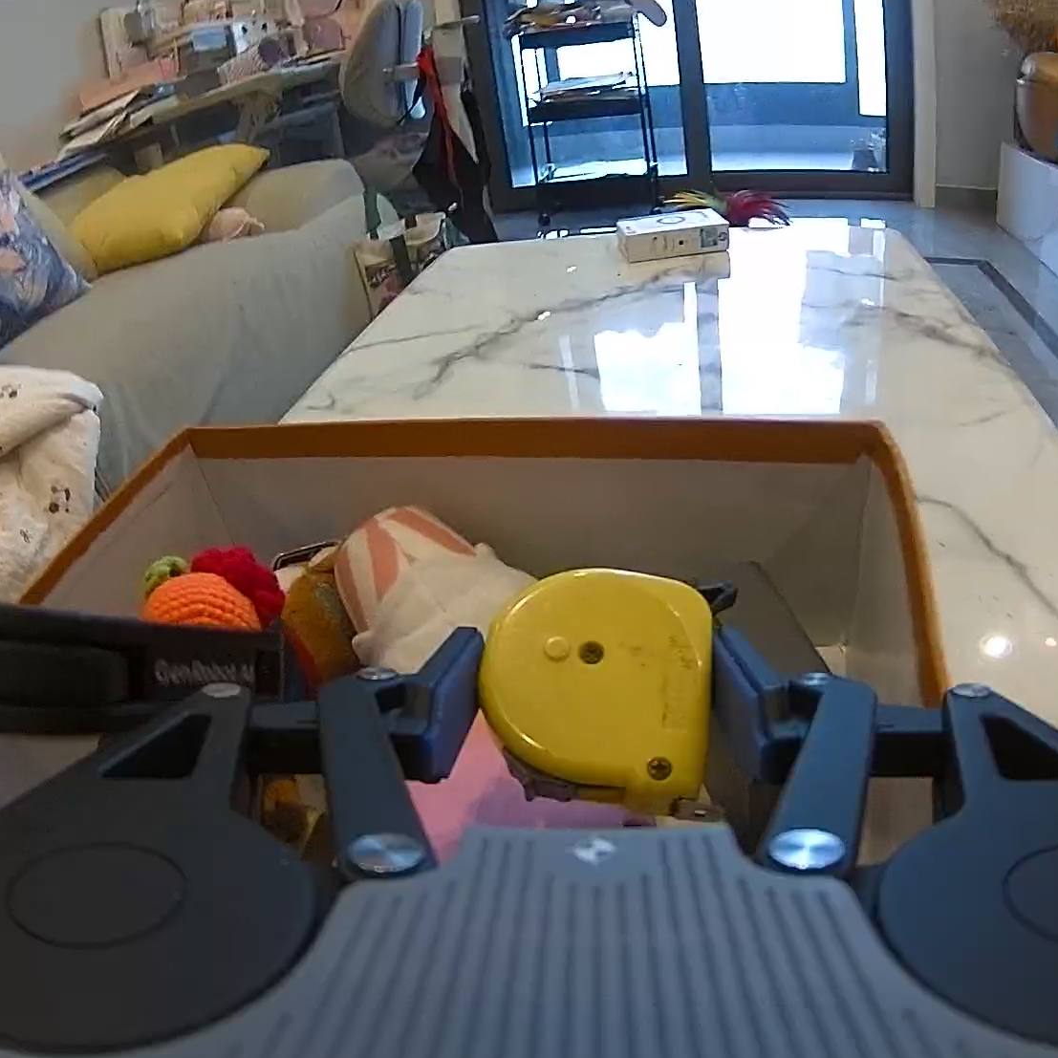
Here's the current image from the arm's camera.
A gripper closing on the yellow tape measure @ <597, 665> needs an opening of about 3.7 centimetres.
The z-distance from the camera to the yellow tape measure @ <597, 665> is 11.0 centimetres.
